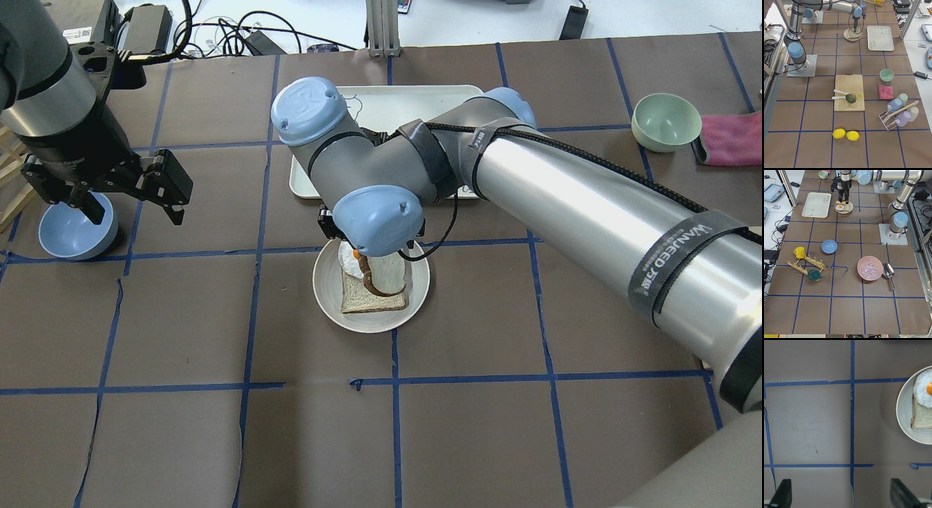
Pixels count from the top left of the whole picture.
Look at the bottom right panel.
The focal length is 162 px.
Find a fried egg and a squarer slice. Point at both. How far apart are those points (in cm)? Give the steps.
Fried egg: at (927, 390), depth ≈ 39.3 cm
Squarer slice: at (925, 416), depth ≈ 41.9 cm
Offset across the image ≈ 6.3 cm
Depth offset = 41.9 - 39.3 = 2.6 cm
Straight-line distance = √(offset across the image² + depth offset²) = √(6.3² + 2.6²) = 6.8 cm
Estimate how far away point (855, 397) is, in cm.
43.7
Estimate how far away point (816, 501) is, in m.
0.517
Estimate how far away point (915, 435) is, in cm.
43.8
